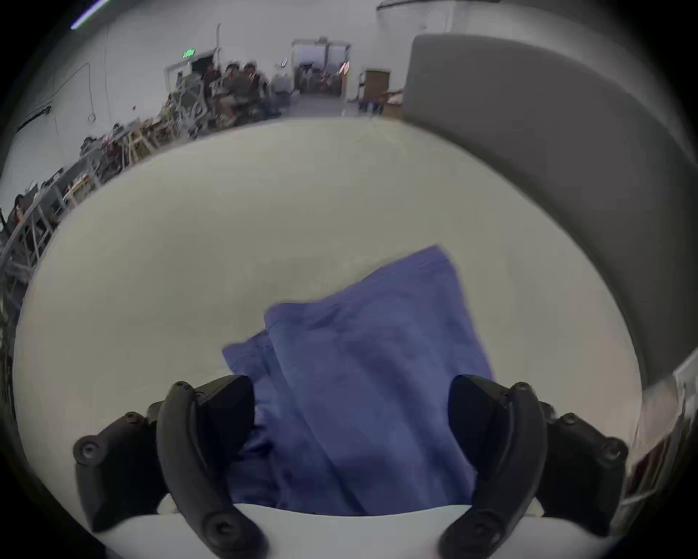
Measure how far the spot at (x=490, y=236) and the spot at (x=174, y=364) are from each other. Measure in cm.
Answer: 43.5
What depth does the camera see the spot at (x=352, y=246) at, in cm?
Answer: 23.7
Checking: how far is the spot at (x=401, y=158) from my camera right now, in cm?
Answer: 43.8
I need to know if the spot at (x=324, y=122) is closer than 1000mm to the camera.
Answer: yes
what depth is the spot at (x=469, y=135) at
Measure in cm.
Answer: 54.5
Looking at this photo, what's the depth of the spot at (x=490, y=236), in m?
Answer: 0.277
